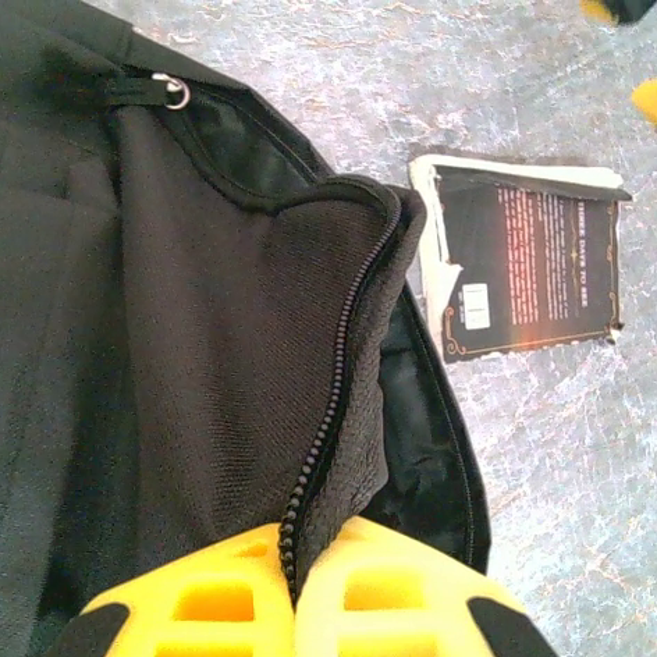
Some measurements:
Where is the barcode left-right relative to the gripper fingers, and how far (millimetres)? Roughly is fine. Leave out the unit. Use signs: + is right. 126
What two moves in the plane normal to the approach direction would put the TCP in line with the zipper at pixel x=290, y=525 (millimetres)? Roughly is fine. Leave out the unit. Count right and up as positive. -1, 13
